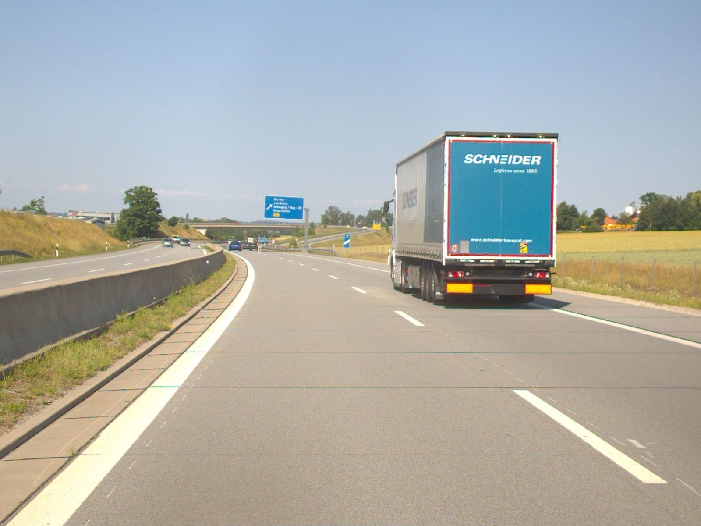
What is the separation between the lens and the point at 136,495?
29.6 feet

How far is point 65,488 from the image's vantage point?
30.4 feet

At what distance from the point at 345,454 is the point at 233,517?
245 centimetres

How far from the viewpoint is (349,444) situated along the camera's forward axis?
1125 cm

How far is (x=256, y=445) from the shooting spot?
1119 cm

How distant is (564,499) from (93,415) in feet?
18.3

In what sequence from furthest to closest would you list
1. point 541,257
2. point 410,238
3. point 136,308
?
1. point 410,238
2. point 541,257
3. point 136,308

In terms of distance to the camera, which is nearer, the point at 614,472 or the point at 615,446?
the point at 614,472

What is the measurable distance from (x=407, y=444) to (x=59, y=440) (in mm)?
2744

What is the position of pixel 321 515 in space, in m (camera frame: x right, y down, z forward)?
(-0.16, 1.39, 8.35)

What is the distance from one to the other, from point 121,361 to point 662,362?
6861 millimetres

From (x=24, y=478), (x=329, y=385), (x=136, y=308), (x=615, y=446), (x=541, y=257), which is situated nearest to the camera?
(x=24, y=478)

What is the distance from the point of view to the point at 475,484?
9.42m

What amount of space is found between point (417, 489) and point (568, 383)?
23.9 feet

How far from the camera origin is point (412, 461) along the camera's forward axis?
10490 mm

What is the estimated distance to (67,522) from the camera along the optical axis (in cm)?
816

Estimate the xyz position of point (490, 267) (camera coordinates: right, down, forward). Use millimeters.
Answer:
(3050, 97, 32671)

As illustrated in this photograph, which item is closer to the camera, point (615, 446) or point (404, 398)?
point (615, 446)

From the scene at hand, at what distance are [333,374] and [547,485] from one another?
25.9ft

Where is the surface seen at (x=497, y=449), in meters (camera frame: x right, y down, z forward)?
(1.09, 1.36, 11.08)

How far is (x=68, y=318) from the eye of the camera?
19564mm

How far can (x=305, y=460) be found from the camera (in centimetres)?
1034
